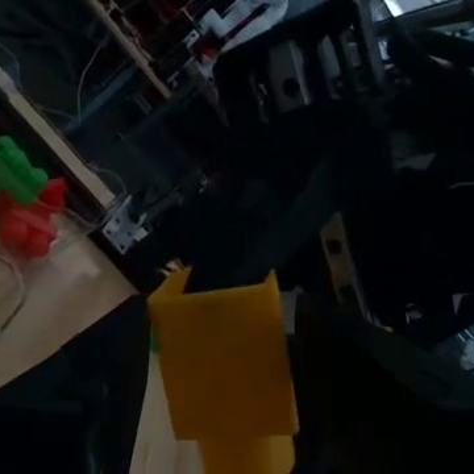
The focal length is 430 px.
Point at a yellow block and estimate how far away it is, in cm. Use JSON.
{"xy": [224, 360], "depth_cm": 10.1}
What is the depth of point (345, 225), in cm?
15.9
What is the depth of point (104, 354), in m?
0.07
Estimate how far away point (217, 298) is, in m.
0.10
